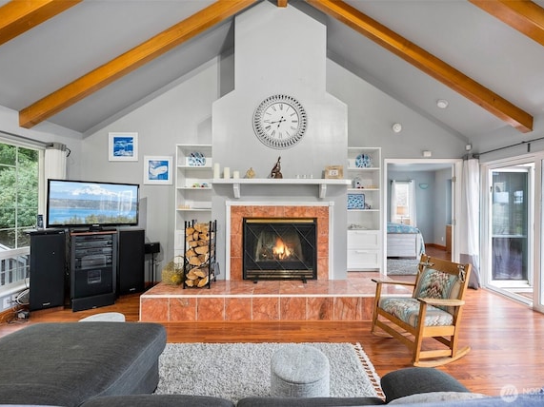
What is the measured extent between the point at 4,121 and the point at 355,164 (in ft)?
15.5

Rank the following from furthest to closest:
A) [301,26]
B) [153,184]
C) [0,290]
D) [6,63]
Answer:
[153,184] > [301,26] > [0,290] > [6,63]

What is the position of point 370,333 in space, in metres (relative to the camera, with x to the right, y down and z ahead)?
(0.98, 1.30, 2.86)

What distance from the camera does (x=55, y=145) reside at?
13.0 ft

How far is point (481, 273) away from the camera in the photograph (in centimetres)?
455

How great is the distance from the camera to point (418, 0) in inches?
115

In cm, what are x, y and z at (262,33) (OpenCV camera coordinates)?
(-12, -233, 399)

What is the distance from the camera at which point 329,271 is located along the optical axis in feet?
12.7

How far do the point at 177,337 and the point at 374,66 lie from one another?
457 centimetres

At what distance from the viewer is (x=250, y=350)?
2.51 meters

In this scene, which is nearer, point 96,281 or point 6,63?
point 6,63

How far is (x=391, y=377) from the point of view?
1.14 metres

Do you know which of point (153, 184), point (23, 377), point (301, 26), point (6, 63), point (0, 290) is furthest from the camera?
point (153, 184)

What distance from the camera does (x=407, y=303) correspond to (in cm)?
256

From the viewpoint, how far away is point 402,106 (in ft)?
16.2

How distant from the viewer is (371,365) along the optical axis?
2.26m

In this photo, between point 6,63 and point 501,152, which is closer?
point 6,63

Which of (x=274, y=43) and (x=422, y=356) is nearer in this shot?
(x=422, y=356)

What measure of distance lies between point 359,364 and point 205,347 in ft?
4.30

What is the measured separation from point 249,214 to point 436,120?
3.62 m

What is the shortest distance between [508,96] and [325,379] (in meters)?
3.93

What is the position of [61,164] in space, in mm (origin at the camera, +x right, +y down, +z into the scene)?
(-2848, -536, 4060)

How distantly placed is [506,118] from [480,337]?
2.70 m
